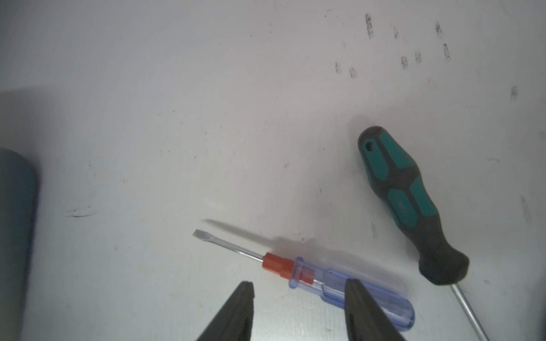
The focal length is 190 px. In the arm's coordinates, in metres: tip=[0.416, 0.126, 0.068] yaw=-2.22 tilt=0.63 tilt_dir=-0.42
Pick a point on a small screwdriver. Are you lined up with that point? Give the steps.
Small screwdriver: at (393, 173)
Where the gripper would land, going straight down: (302, 262)
Offset right in the picture ~ 0.058 m
Offset up in the picture ~ 0.056 m
Picture right, in the arm's axes = (cos(yaw), sin(yaw)) = (cos(-2.22), sin(-2.22)) = (-0.605, -0.797)
Picture up, in the arm's axes = (-sin(yaw), cos(yaw)) = (0.797, -0.605)
Move = offset right * picture right + offset up * picture up = 0.058 * (-0.605, -0.797) + 0.056 * (0.797, -0.605) = (0.010, -0.080) m
New position = tip + move = (0.416, 0.126) + (0.010, -0.080) = (0.426, 0.046) m
Length of the move = sqrt(0.010**2 + (-0.080)**2) = 0.081 m
Lined up (within 0.02 m)? 0.081 >= 0.02, so no
